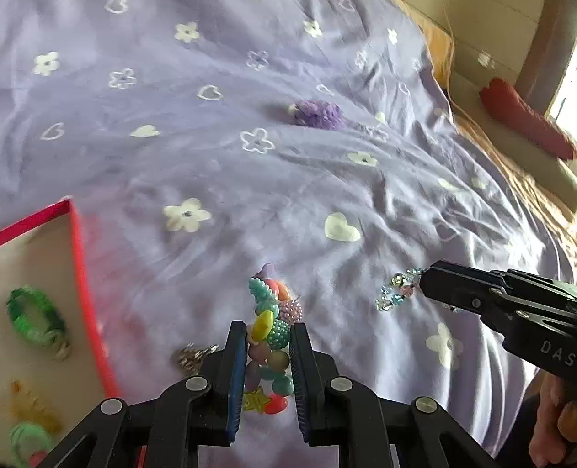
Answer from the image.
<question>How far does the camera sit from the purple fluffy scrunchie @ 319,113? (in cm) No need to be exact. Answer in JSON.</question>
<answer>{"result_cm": 39}</answer>
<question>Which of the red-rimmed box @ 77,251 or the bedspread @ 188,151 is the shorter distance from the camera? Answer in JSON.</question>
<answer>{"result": "red-rimmed box"}</answer>
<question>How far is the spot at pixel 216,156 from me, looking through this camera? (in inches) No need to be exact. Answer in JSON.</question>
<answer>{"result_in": 12}</answer>
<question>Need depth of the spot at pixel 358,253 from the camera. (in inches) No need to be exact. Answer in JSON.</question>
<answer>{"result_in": 10}</answer>
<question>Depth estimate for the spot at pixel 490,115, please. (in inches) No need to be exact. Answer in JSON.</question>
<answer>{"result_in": 35}</answer>
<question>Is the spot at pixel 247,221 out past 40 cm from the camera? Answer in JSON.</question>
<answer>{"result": false}</answer>
